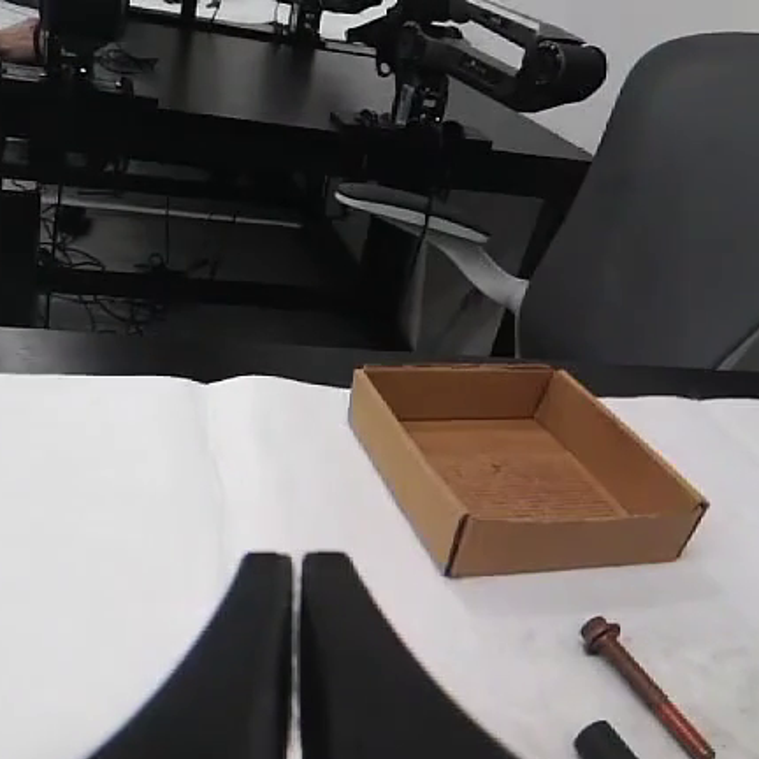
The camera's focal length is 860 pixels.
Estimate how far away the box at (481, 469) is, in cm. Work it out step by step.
True span ≈ 16.7 cm
Edge pixels: (377, 472), (671, 466)
Apparent span = √((671 − 377)² + (472 − 466)²) = 294 px
Distance = focal length × true span / apparent span = 860 × 16.7 / 294 = 48.9 cm
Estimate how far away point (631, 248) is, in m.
1.145
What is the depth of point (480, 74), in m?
1.234
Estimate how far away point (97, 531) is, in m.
0.429
